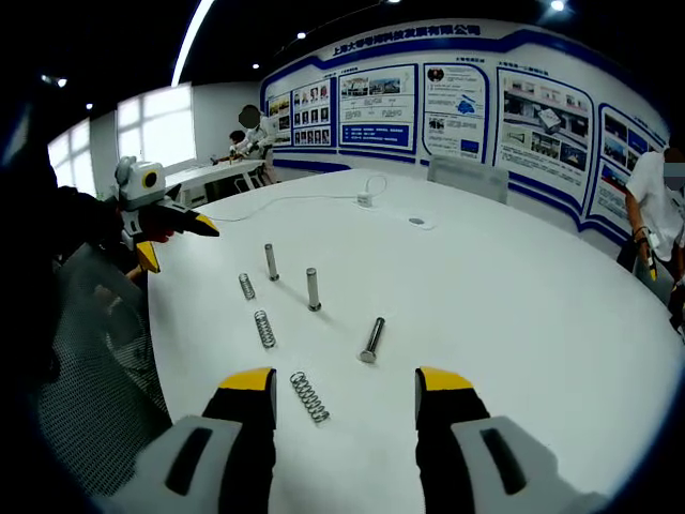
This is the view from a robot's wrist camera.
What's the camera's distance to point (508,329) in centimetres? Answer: 24 cm.
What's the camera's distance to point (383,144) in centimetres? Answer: 230 cm.
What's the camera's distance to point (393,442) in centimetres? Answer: 14 cm.
